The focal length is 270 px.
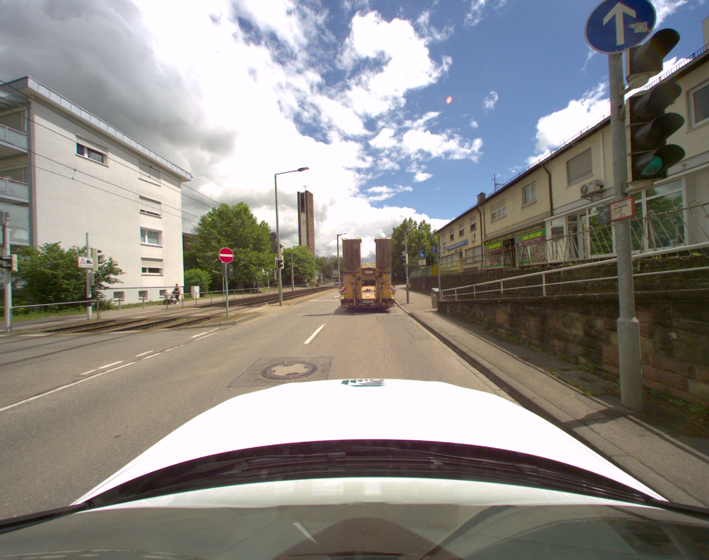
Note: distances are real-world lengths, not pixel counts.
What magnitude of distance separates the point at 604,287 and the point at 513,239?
1549 centimetres

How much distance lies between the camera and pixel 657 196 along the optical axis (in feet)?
31.9

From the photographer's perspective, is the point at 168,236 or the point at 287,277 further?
the point at 287,277

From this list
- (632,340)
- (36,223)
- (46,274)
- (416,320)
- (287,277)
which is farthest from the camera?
(287,277)

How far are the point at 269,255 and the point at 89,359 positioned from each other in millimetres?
34164

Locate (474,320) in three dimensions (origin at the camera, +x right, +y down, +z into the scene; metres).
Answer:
(3.35, 1.19, 7.68)

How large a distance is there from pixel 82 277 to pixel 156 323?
9.53 metres

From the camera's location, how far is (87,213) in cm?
1889

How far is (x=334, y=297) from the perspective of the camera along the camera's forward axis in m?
24.2

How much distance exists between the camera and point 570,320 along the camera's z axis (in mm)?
4147

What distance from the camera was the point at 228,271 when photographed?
35482 millimetres

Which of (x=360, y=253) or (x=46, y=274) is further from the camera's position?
(x=46, y=274)

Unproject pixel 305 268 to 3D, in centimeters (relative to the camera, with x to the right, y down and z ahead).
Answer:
(-1453, -271, 7158)

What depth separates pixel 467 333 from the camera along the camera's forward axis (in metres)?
6.55

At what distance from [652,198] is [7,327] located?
25.8m

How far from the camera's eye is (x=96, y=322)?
1204 cm

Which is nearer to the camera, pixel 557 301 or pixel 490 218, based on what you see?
pixel 557 301

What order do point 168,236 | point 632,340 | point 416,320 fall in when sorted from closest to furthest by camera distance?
point 632,340 < point 416,320 < point 168,236

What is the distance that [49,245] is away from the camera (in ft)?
49.4

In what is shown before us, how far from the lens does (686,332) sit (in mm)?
2675

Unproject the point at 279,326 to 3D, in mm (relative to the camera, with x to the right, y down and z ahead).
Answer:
(-2738, 1644, 9114)

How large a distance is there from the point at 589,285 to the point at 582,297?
3.67m

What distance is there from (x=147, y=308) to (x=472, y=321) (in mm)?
20613
